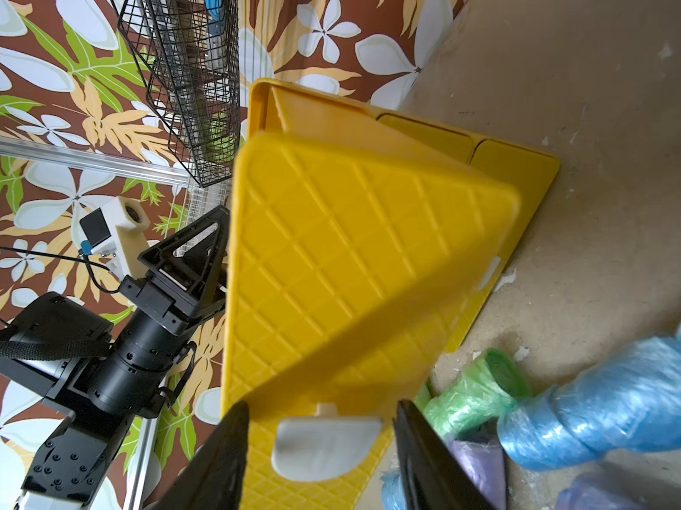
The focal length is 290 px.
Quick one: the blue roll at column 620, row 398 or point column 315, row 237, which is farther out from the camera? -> Farther: the blue roll at column 620, row 398
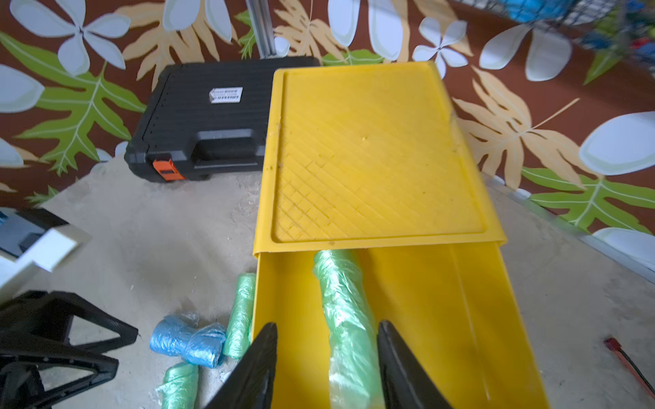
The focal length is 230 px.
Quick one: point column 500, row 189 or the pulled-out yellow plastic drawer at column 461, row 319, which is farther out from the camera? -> Farther: point column 500, row 189
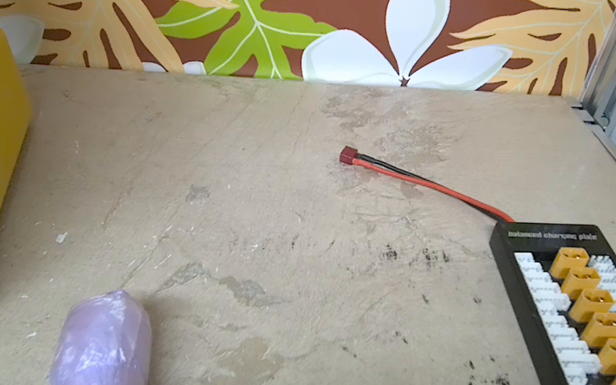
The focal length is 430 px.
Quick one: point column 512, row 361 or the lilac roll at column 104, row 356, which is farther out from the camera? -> Farther: point column 512, row 361
